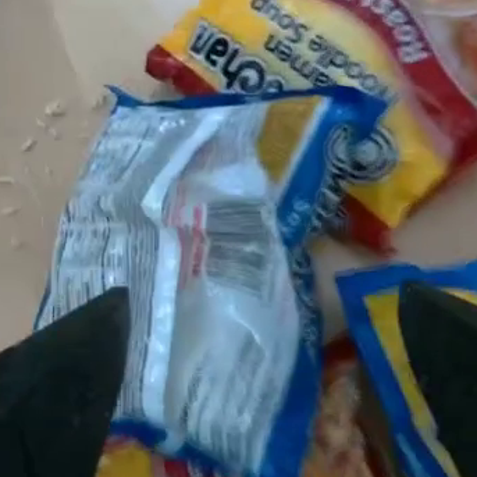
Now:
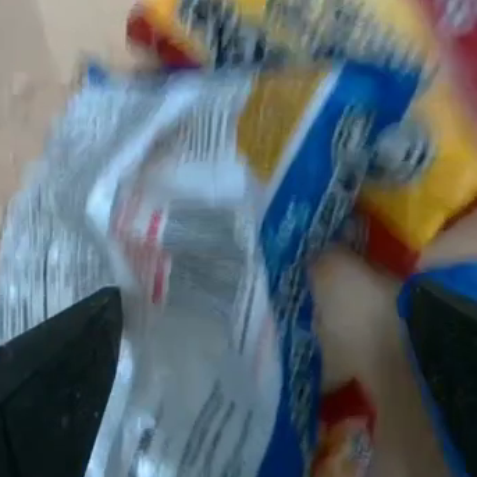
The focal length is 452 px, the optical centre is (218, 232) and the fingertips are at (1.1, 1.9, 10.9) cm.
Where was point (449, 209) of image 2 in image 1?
[412, 200]
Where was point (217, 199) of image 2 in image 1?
[244, 198]
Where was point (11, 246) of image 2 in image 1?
[73, 241]
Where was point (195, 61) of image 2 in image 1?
[208, 87]
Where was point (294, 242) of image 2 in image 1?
[302, 227]
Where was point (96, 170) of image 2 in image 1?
[145, 180]
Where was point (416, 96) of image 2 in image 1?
[383, 116]
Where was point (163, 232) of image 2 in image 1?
[205, 224]
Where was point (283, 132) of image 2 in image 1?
[289, 146]
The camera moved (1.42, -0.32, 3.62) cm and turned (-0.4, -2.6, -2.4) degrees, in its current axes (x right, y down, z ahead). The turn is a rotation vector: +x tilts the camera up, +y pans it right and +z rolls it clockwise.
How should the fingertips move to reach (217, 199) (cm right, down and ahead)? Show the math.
Match in image 1: (244, 198)
Lens distortion: small
Without the rotation = (244, 198) rotated by (0.4, 2.6, 2.4) degrees = (266, 196)
Shift in x = 266 - 217 = 49 px
Pixels from centre = 266 - 218 = 48 px
Depth = (focal length × move right - pixels from centre × move ahead) / shift = (452 × 1.42 - 48 × 3.62) / 49 = (641.84 - 173.76) / 49 = 468.08 / 49 = 9.6 cm
Right of the camera = (x - centre x) × depth / focal length = (217 - 218) × 9.6 / 452 = 0.0 cm
Down from the camera = (y - centre y) × depth / focal length = (199 - 232) × 9.6 / 452 = -0.7 cm
Offset = (right, down, depth) - fingertips = (0.0, -0.7, 9.6) - (1.1, 1.9, 10.9) = (-1.1, -2.6, -1.3) cm
Between the fingers? no
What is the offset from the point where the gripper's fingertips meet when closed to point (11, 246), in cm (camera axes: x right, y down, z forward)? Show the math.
Match in image 1: (73, 241)
Lens distortion: small
Without the rotation = (73, 241) rotated by (0.4, 2.6, 2.4) degrees = (95, 232)
Shift in x = 95 - 11 = 84 px
Pixels from centre = 95 - 218 = -123 px
Depth = (focal length × move right - pixels from centre × move ahead) / shift = (452 × 1.42 - (-123) × 3.62) / 84 = (641.84 - (-445.26)) / 84 = 1087.1 / 84 = 12.9 cm
Right of the camera = (x - centre x) × depth / focal length = (11 - 218) × 12.9 / 452 = -5.9 cm
Down from the camera = (y - centre y) × depth / focal length = (246 - 232) × 12.9 / 452 = 0.4 cm
Offset = (right, down, depth) - fingertips = (-5.9, 0.4, 12.9) - (1.1, 1.9, 10.9) = (-7.0, -1.5, 2.0) cm
Between the fingers? no
